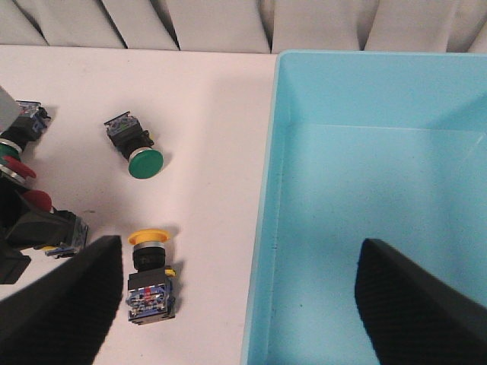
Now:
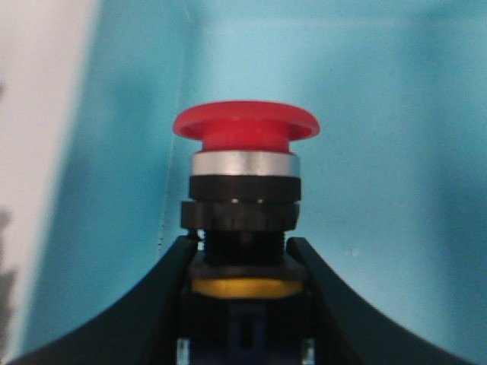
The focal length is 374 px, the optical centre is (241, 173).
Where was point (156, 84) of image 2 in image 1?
[278, 152]
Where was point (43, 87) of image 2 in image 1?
[194, 156]
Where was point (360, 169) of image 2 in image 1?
[398, 211]
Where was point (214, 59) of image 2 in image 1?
[302, 145]
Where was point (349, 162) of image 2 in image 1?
[391, 206]
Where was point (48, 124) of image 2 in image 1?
[197, 177]
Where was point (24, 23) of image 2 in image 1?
[181, 119]
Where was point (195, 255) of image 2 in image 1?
on the gripper
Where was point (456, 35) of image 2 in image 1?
[450, 139]
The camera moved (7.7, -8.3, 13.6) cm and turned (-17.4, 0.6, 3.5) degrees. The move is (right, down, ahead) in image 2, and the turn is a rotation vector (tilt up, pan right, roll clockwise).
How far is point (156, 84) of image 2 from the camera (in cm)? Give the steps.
In image 1: (278, 152)
Lens distortion: small
With the camera's turn undone = (278, 152) rotated by (17.4, -0.6, -3.5) degrees = (271, 30)
Parallax in x = 271 - 156 = 115 px
Pixels from centre = 271 - 241 = 30 px
Depth = (focal length × move right - pixels from centre × move ahead) / parallax = (374 × 7.7 - 30 × 13.6) / 115 = (2879.8 - 408) / 115 = 2471.8 / 115 = 21.5 cm
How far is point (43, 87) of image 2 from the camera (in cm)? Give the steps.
In image 1: (194, 156)
Lens distortion: small
With the camera's turn undone = (194, 156) rotated by (17.4, -0.6, -3.5) degrees = (182, 40)
Parallax in x = 182 - 43 = 139 px
Pixels from centre = 182 - 241 = -59 px
Depth = (focal length × move right - pixels from centre × move ahead) / parallax = (374 × 7.7 - (-59) × 13.6) / 139 = (2879.8 - (-802.4)) / 139 = 3682.2 / 139 = 26.5 cm
